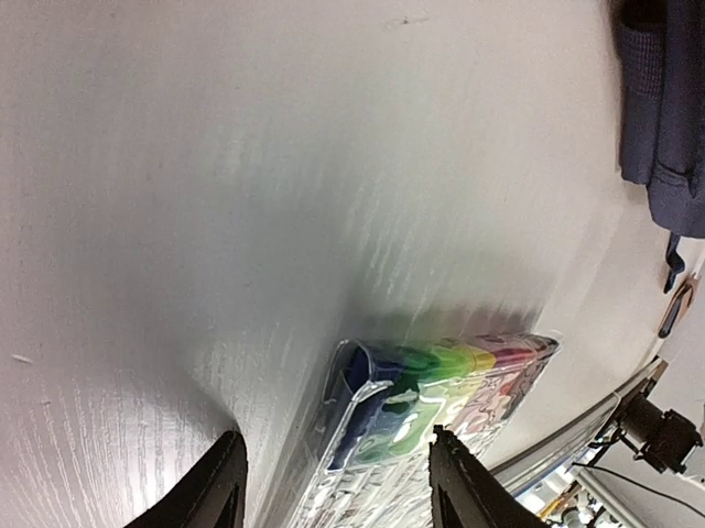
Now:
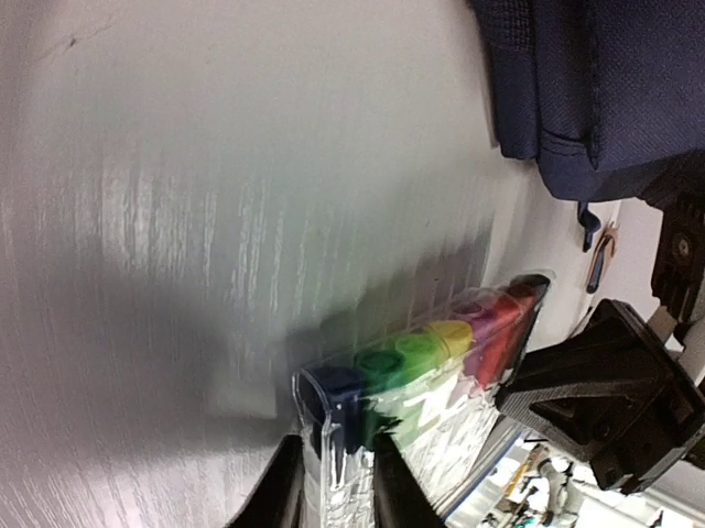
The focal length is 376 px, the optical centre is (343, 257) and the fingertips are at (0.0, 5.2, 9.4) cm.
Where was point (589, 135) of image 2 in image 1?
[692, 171]
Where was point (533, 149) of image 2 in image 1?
[646, 176]
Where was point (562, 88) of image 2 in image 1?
[677, 131]
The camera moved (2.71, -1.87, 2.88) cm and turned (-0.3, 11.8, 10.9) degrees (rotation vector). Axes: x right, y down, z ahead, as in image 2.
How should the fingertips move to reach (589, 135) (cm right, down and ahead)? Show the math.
In image 1: (692, 171)
Lens distortion: too large to triangulate
Estimated depth: about 8.3 cm
Right of the camera: about 6.7 cm
Down from the camera: about -3.3 cm
Offset = (right, down, depth) - fingertips = (6.7, -3.3, 8.3) - (0.0, 5.2, 9.4) = (6.7, -8.5, -1.1) cm
If I closed now, would that point be between the fingertips? no
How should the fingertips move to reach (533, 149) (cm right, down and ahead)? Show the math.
In image 1: (646, 176)
Lens distortion: too large to triangulate
Estimated depth: about 11.1 cm
Right of the camera: about 6.4 cm
Down from the camera: about -3.6 cm
Offset = (right, down, depth) - fingertips = (6.4, -3.6, 11.1) - (0.0, 5.2, 9.4) = (6.4, -8.8, 1.7) cm
If I closed now, would that point be between the fingertips? no
